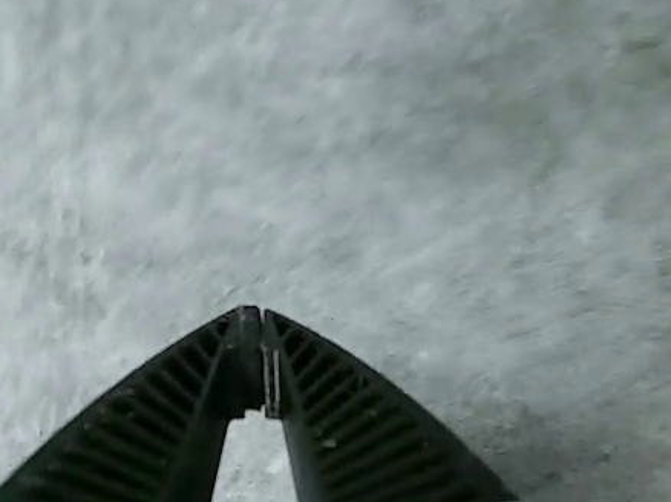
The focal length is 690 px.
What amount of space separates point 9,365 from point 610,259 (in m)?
0.17

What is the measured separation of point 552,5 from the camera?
0.564 ft

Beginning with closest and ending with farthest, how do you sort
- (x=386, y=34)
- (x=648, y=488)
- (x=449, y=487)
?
(x=449, y=487), (x=386, y=34), (x=648, y=488)

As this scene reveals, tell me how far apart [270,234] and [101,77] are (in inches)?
2.35

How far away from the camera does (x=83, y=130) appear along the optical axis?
6.94 inches

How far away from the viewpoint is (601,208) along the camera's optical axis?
190 millimetres

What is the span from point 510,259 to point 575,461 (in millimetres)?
66

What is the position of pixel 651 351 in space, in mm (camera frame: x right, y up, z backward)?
(88, -28, -203)

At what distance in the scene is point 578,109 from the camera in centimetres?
18.1

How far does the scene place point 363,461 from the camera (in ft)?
0.30

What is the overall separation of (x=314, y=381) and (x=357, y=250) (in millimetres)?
80

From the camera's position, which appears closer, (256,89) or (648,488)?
(256,89)

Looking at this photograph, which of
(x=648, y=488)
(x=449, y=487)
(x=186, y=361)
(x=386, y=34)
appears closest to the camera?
(x=449, y=487)

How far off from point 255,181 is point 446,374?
0.08 m

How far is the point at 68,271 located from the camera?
18.8cm

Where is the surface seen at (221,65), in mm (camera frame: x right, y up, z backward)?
(-29, 47, -172)

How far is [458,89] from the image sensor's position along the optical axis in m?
0.18

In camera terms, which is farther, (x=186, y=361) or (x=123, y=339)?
(x=123, y=339)

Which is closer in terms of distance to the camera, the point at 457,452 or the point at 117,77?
the point at 457,452

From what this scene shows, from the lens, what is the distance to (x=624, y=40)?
0.576 ft

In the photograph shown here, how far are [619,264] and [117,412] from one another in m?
0.14

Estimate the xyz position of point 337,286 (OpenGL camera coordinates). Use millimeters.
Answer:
(1, -10, -193)

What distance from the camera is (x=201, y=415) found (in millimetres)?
103
